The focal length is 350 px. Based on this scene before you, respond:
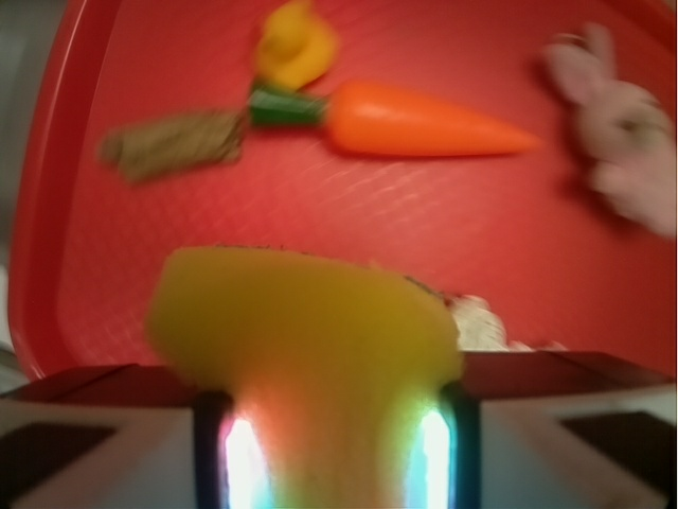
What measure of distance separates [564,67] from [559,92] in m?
0.014

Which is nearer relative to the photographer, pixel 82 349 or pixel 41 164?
pixel 41 164

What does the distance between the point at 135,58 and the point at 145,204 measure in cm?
6.6

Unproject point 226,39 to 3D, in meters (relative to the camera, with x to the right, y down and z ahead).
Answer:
(-0.043, -0.098, 0.151)

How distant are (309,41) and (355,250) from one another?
0.092m

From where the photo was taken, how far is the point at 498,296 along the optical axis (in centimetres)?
17.7

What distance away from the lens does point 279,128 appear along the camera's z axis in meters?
0.159

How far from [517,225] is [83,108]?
0.214 metres

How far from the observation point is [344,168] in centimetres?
16.3

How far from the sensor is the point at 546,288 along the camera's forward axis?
0.177 metres

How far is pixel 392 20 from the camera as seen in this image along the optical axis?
6.01 inches

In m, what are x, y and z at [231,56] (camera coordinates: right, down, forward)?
(-0.041, -0.091, 0.153)

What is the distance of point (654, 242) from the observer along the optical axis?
0.577ft

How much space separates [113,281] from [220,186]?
72 millimetres

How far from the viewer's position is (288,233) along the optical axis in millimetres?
168

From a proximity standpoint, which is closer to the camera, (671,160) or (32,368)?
(671,160)

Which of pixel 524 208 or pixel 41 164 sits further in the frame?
pixel 524 208

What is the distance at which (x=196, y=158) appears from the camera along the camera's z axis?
15.3 centimetres

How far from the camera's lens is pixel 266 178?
0.534 feet

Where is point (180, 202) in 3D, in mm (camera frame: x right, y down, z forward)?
(-67, -27, 163)

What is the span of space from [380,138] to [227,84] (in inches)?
2.92
